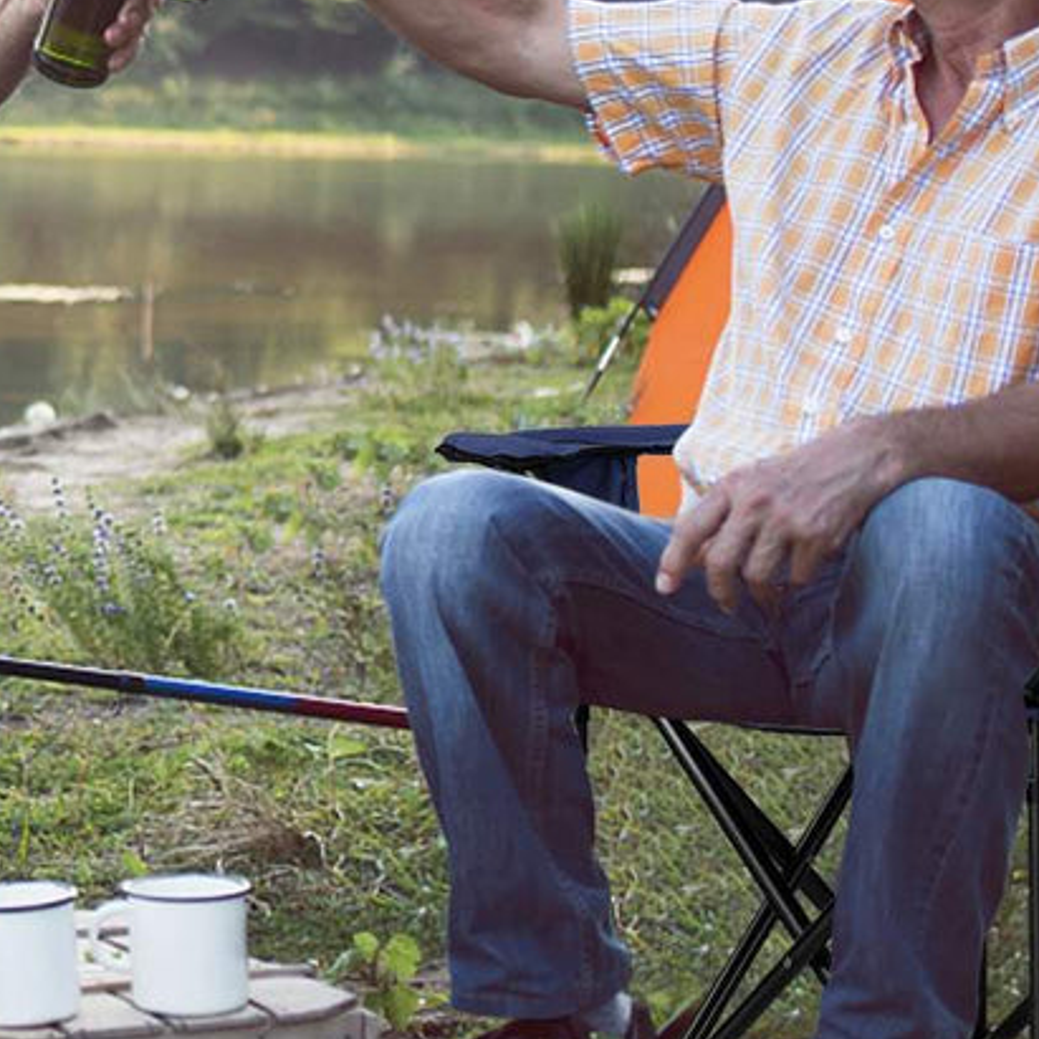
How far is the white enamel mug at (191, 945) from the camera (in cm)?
215.8
